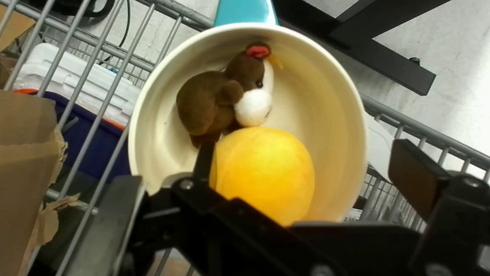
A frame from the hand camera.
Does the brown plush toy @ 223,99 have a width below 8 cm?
Yes.
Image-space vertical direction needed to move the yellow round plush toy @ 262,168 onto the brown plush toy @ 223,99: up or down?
Up.
